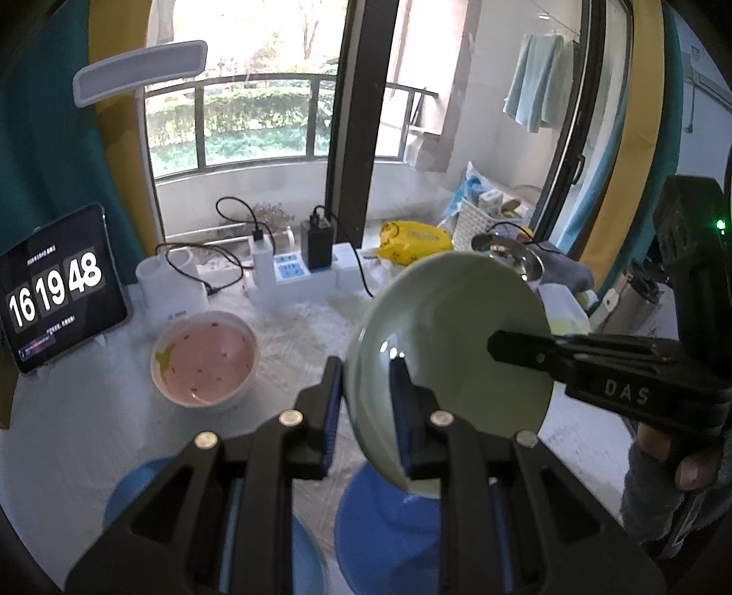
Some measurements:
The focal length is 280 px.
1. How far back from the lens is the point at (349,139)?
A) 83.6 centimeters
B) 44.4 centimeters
B
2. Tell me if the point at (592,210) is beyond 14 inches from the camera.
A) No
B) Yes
B
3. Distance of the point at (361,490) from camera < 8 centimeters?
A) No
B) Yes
A
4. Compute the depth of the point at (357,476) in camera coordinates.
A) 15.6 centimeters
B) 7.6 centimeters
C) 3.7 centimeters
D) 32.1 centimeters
A
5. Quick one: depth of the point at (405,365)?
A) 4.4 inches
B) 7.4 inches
A
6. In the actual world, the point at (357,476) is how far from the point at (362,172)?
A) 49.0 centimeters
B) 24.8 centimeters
A
